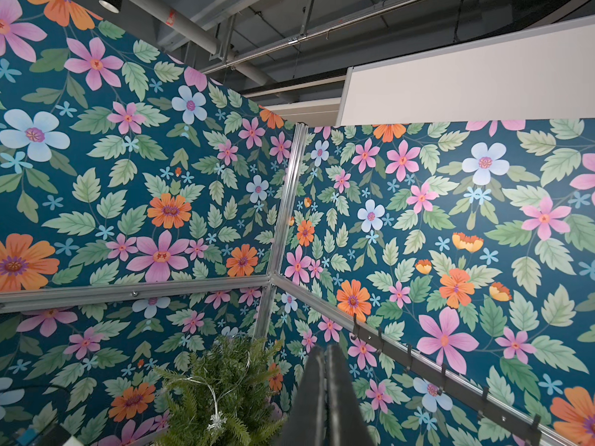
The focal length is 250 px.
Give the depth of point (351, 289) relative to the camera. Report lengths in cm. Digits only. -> 73.1
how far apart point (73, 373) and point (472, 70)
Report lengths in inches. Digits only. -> 47.9
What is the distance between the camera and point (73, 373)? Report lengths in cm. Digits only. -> 63.5
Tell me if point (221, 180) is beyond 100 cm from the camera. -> No
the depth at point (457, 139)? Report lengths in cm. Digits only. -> 55.6
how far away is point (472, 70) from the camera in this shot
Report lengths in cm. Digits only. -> 62.6
